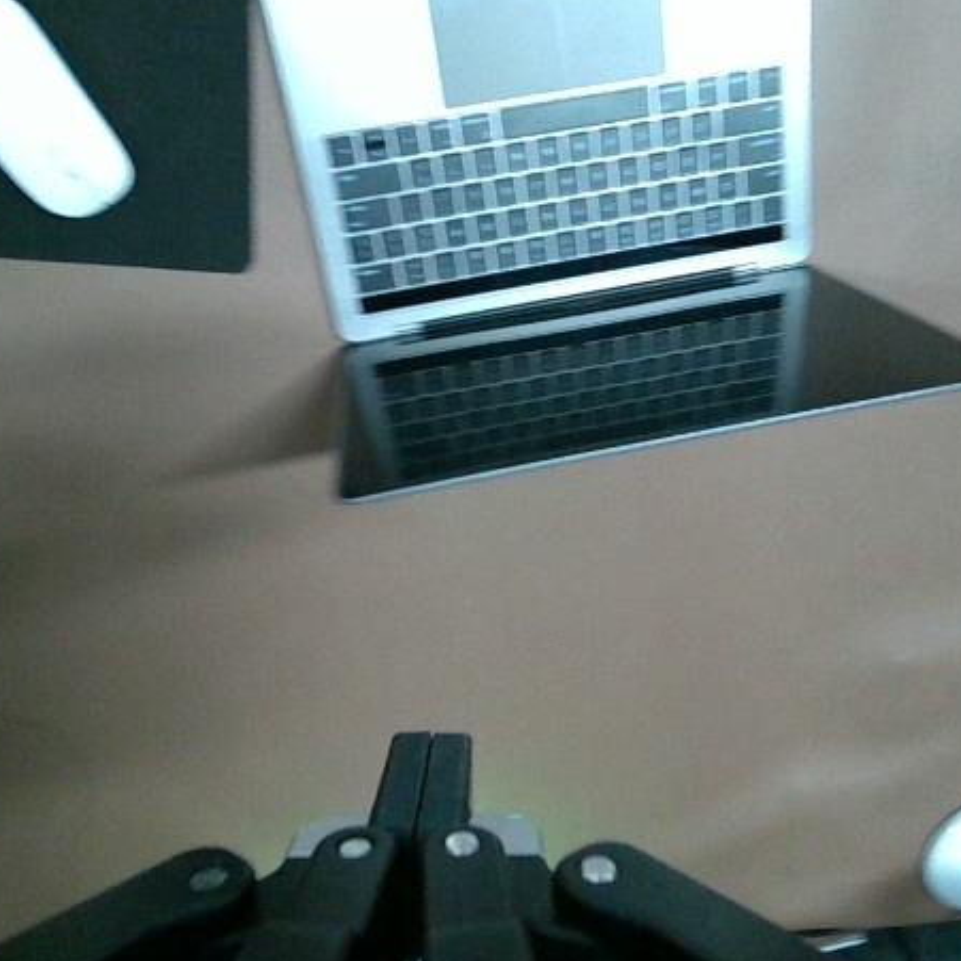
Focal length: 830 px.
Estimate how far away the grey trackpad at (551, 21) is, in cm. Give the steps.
Real span ≈ 12.9 cm
Endpoints: (434, 39), (660, 5)
Apparent span = √((660 - 434)² + (39 - 5)²) = 229 px
Distance = focal length · real span / apparent span = 830 · 12.9 / 229 = 46.8 cm
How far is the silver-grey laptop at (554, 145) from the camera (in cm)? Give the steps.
Real span ≈ 30.8 cm
Endpoints: (297, 145), (808, 145)
Apparent span = 808 - 297 = 511 px
Distance = focal length · real span / apparent span = 830 · 30.8 / 511 = 50.0 cm
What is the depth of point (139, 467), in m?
0.528
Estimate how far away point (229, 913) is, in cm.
10.5
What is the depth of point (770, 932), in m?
0.096
